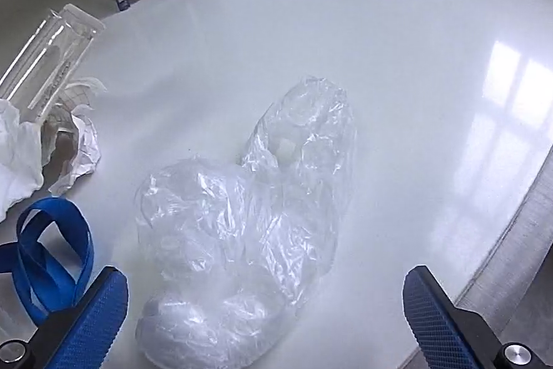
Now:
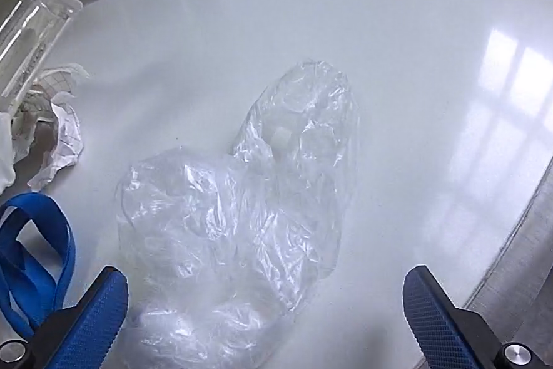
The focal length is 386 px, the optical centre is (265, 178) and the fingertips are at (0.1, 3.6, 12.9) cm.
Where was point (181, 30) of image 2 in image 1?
[192, 46]
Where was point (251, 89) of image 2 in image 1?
[259, 103]
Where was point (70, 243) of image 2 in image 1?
[89, 244]
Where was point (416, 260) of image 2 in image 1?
[416, 261]
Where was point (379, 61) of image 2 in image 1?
[381, 76]
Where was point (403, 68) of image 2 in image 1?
[405, 83]
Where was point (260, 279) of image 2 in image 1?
[265, 274]
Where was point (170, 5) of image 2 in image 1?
[181, 22]
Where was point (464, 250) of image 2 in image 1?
[457, 252]
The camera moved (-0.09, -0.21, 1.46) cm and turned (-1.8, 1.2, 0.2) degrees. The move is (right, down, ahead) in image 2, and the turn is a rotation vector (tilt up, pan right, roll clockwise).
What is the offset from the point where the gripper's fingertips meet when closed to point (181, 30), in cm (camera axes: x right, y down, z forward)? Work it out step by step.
Match in image 1: (192, 46)
Lens distortion: too large to triangulate
Depth ≈ 25.5 cm
Right of the camera ≈ -6.0 cm
Down from the camera ≈ -10.5 cm
From the fingertips = (right, down, depth) − fingertips = (-6.0, -10.5, 25.5) − (0.1, 3.6, 12.9) = (-6.1, -14.1, 12.6) cm
Between the fingers? no
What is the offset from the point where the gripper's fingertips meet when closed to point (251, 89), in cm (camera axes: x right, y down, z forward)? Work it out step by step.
Match in image 1: (259, 103)
Lens distortion: small
Without the rotation = (259, 103) rotated by (1.8, -1.2, -0.2) degrees = (251, 90)
Disparity in y = 90 − 89 = 1 px, too small to triangulate
Depth ≈ 20.6 cm
Right of the camera = (x − centre x) × depth ÷ focal length = (251 − 265) × 20.6 ÷ 386 = -0.7 cm
Down from the camera = (y − centre y) × depth ÷ focal length = (89 − 178) × 20.6 ÷ 386 = -4.7 cm
From the fingertips = (right, down, depth) − fingertips = (-0.7, -4.7, 20.6) − (0.1, 3.6, 12.9) = (-0.8, -8.3, 7.7) cm
Between the fingers? no
